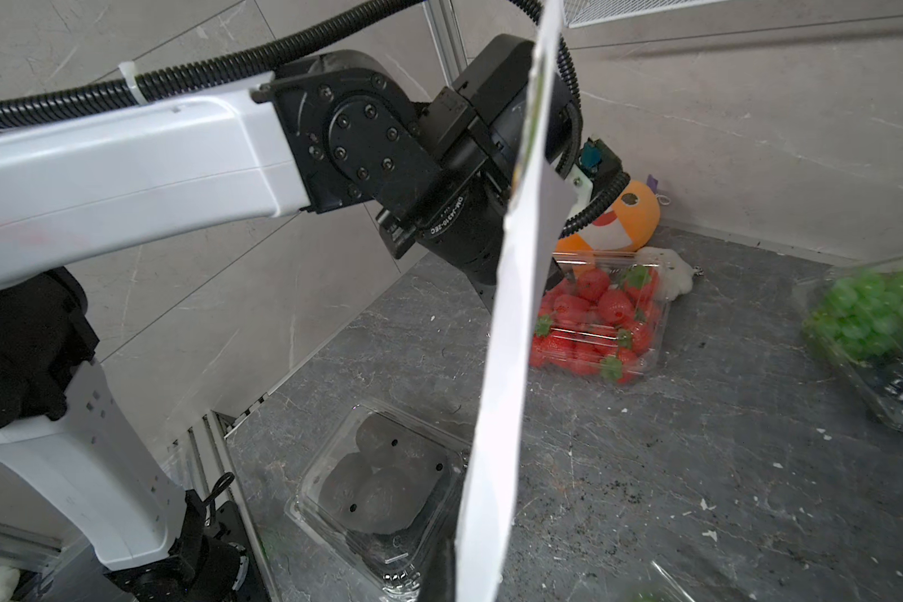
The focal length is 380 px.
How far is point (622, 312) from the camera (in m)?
0.45
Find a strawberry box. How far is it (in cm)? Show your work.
Pixel: (600, 325)
Opposite edges: (590, 376), (613, 253)
Span in pixels = √((613 − 590)² + (376 − 253)²) = 125 px
Physical span ≈ 15.7 cm
Depth = focal length × physical span ÷ span in pixels = 380 × 15.7 ÷ 125 = 47.7 cm
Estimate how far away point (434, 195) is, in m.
0.22
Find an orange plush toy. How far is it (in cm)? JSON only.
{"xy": [623, 229], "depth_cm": 51.1}
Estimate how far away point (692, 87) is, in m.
0.48
